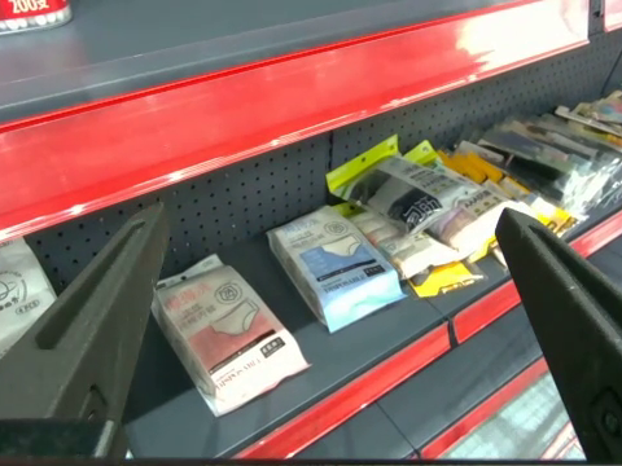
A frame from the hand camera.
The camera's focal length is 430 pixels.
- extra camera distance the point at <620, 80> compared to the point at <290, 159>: 398 mm
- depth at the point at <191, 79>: 187 mm
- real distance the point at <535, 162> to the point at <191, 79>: 744 mm
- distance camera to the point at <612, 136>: 889 mm
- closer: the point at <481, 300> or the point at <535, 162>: The point at <481, 300>
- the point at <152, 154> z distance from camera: 189 mm
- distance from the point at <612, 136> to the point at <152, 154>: 997 mm
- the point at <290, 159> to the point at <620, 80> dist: 943 mm
